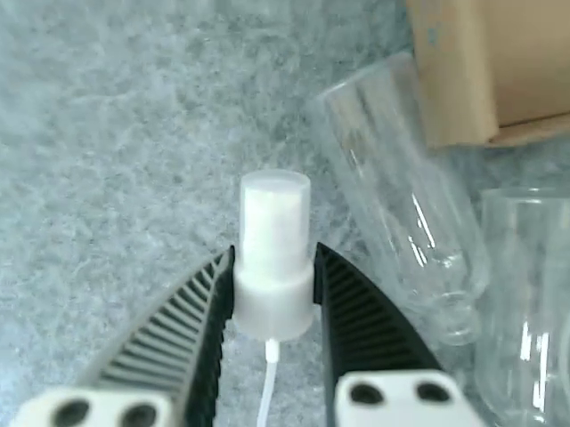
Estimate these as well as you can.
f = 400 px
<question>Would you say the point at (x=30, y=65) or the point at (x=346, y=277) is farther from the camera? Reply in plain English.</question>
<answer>The point at (x=30, y=65) lies farther out.</answer>
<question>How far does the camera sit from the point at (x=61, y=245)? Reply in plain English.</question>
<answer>It's about 0.192 m away.</answer>
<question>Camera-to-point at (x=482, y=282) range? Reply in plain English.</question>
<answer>Roughly 0.181 m.</answer>
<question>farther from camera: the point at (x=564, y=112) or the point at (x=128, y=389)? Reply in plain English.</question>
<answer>The point at (x=564, y=112).</answer>
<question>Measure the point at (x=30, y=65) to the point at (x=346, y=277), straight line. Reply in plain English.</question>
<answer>Around 0.178 m.</answer>
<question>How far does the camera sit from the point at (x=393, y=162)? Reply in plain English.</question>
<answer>0.176 m from the camera.</answer>
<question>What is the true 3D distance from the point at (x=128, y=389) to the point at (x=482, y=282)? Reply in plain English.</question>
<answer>Best guess: 0.157 m.</answer>
